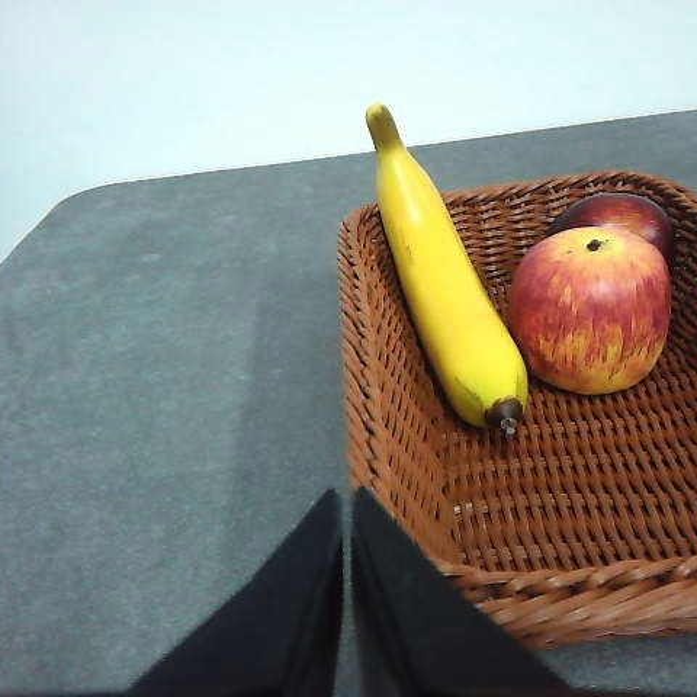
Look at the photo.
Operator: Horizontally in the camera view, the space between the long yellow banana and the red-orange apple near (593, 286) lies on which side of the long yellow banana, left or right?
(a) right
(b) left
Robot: a
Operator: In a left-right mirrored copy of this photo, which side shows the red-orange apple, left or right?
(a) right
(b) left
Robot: b
